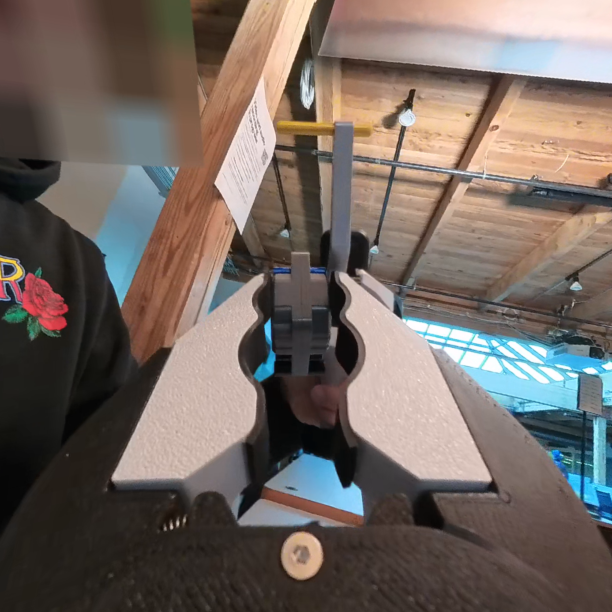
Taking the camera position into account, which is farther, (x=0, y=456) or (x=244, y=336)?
(x=0, y=456)

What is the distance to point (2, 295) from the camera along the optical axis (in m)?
0.273

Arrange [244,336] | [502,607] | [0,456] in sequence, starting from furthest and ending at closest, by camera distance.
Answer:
[0,456], [244,336], [502,607]

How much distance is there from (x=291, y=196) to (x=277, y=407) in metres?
4.320

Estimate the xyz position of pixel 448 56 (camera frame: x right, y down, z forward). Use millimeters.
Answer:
(568, -997, 1436)

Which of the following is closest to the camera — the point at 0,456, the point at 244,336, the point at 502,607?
the point at 502,607

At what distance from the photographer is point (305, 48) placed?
2.577 m

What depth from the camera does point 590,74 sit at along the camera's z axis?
1366 mm

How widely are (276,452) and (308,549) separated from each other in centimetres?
30.7

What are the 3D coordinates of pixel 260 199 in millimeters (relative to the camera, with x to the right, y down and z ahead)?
(-615, -1421, 4753)

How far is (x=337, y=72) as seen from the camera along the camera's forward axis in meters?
2.598

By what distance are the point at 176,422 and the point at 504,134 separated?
358.6 cm

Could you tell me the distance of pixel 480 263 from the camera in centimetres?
484.4

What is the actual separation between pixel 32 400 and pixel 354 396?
31.6 centimetres

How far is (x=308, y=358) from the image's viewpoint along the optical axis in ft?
0.485

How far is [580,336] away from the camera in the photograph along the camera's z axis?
5.039 meters

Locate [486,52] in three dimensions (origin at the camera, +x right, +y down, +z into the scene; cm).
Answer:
(71.6, -100.5, 142.6)

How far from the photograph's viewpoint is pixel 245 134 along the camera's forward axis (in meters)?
1.123

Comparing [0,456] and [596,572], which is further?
[0,456]

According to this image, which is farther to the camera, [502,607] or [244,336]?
[244,336]

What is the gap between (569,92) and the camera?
98.12 inches

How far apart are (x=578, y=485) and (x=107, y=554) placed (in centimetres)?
661.6

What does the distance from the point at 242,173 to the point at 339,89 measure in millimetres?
2139
